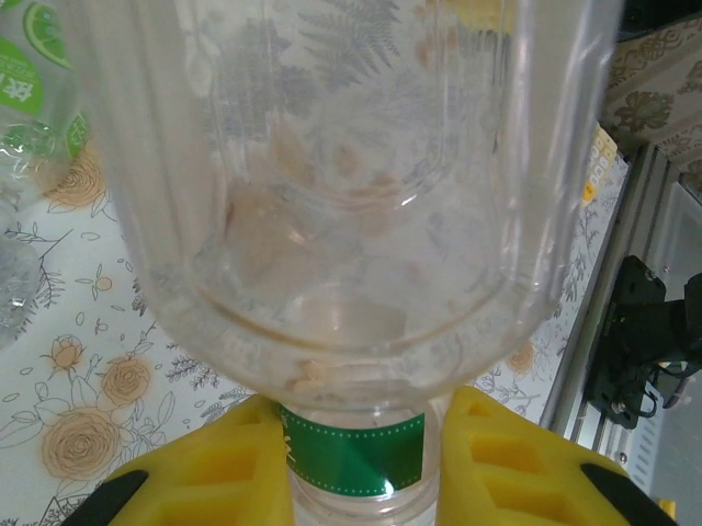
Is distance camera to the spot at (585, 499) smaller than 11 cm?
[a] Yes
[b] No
[a]
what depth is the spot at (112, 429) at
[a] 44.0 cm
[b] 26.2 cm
[b]
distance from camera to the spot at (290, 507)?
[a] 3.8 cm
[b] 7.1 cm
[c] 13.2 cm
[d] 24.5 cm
[b]
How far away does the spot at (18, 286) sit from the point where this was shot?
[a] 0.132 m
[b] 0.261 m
[b]
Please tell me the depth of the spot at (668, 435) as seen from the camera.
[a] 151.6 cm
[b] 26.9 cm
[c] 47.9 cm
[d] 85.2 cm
[c]
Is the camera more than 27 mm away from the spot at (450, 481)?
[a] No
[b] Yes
[b]
